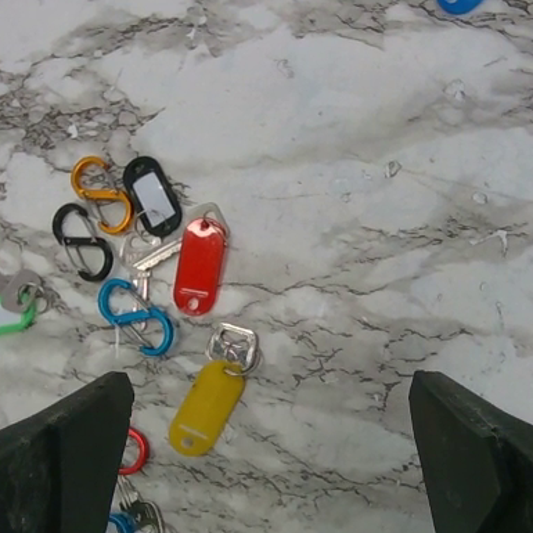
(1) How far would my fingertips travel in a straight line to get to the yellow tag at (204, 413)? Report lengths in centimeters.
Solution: 11.3
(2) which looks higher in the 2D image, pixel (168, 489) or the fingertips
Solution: the fingertips
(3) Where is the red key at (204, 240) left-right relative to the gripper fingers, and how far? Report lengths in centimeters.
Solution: left 3.6
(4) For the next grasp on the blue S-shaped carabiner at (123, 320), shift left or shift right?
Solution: left
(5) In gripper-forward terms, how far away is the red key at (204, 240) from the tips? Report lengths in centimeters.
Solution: 11.9
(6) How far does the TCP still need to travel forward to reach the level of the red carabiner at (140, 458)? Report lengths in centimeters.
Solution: 3.5
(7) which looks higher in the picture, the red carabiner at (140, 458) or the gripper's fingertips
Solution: the gripper's fingertips
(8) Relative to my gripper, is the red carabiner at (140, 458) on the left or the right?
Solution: left
